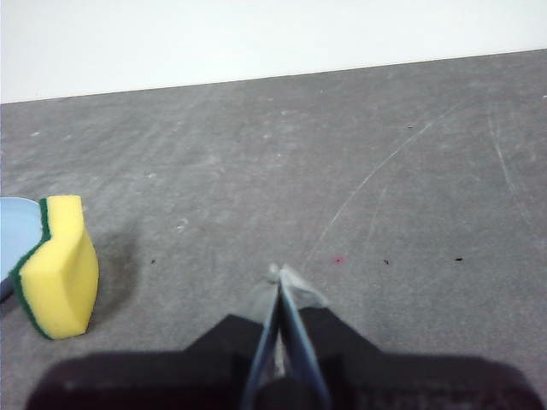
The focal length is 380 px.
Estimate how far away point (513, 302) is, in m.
0.252
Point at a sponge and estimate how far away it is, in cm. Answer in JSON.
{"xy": [55, 278], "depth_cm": 24.5}
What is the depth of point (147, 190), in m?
0.439
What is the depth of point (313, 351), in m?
0.080
